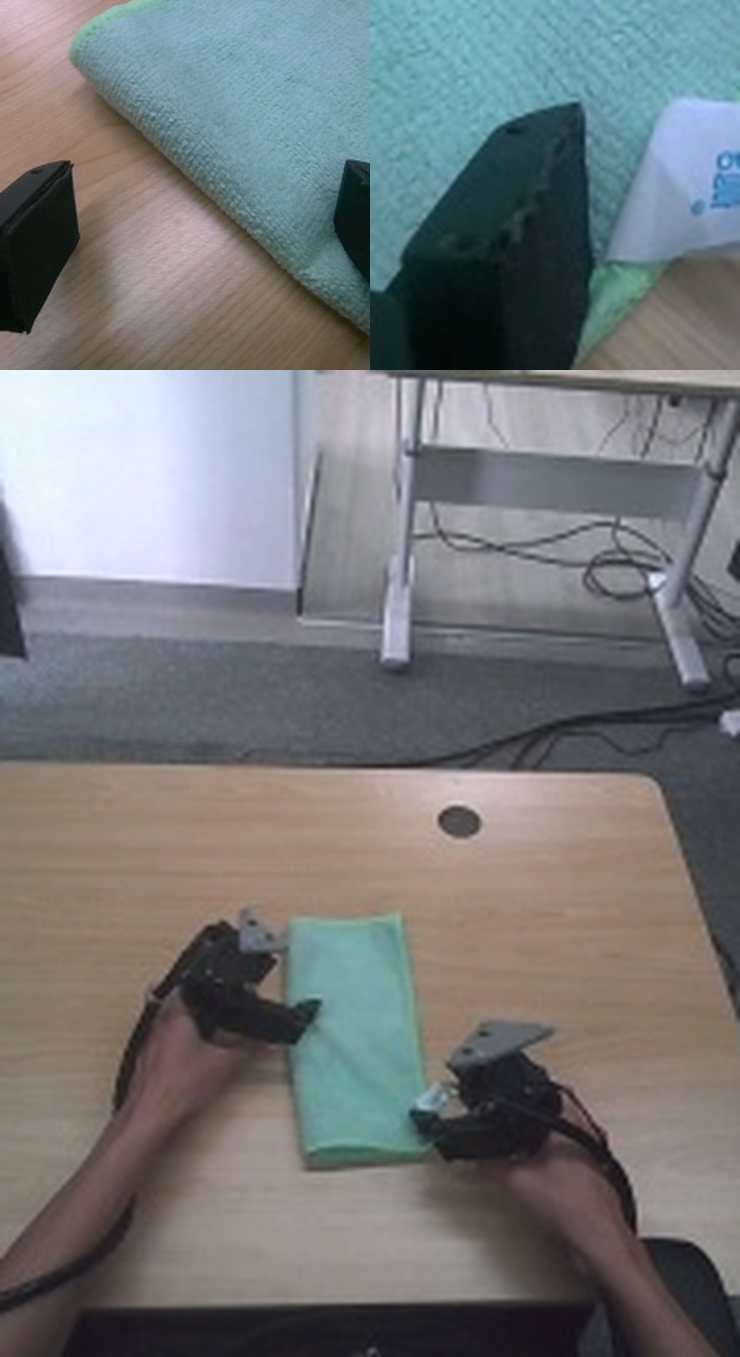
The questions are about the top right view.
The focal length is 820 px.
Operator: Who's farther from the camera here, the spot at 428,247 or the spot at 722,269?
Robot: spot at 722,269
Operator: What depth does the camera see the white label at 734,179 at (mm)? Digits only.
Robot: 90
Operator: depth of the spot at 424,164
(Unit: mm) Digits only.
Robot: 101
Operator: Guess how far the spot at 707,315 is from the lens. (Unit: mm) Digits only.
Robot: 107
